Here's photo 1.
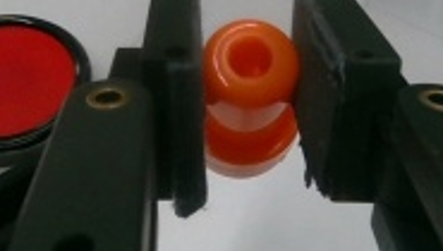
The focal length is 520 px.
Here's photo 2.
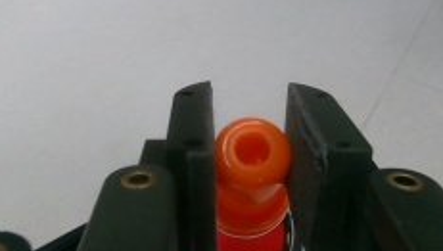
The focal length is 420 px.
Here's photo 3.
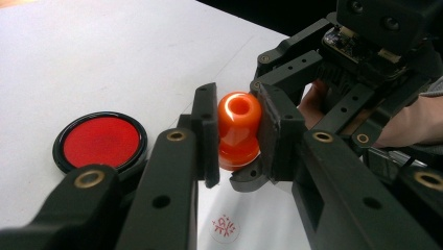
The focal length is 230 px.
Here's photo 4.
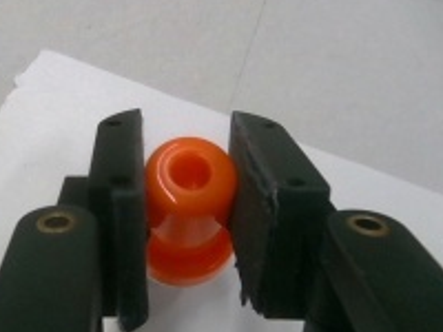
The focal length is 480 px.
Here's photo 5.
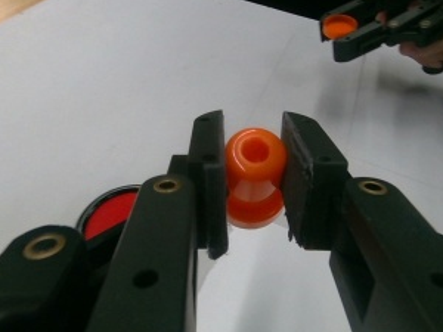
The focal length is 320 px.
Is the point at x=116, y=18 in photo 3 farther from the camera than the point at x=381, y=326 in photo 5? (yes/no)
yes
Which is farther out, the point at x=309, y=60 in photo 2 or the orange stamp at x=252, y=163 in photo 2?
the point at x=309, y=60 in photo 2
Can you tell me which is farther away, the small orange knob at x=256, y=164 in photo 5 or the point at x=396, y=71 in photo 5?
the point at x=396, y=71 in photo 5
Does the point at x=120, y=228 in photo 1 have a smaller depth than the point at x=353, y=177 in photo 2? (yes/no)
yes
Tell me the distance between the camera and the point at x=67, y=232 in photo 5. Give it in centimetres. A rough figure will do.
around 6 centimetres
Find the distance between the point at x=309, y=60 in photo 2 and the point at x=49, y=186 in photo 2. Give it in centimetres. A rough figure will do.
around 15 centimetres
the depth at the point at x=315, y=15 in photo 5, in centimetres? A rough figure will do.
around 50 centimetres
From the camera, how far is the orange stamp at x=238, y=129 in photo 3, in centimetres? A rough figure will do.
around 10 centimetres
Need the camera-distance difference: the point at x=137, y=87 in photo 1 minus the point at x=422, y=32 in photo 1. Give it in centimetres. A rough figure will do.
around -20 centimetres
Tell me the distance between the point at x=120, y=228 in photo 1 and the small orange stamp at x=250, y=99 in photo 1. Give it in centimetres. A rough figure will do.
around 5 centimetres
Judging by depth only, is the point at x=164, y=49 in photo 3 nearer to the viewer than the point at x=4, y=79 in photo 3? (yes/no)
no
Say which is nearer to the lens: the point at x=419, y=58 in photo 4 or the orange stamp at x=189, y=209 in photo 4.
the orange stamp at x=189, y=209 in photo 4
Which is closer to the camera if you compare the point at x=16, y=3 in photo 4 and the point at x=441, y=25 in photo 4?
the point at x=16, y=3 in photo 4
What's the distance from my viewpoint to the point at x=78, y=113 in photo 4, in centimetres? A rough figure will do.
around 15 centimetres
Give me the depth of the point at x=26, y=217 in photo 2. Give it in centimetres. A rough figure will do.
around 16 centimetres
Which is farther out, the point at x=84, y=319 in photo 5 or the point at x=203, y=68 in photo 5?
the point at x=203, y=68 in photo 5
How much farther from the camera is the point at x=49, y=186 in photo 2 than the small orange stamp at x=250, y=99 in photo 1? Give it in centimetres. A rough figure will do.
7 centimetres
